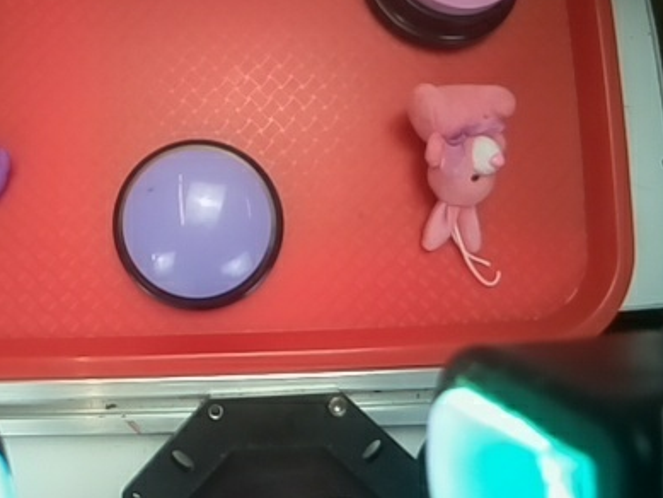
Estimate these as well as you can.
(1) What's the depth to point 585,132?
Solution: approximately 32.5 centimetres
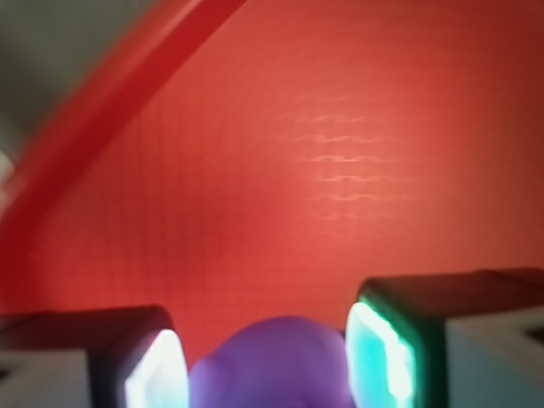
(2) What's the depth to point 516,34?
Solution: approximately 13.3 centimetres
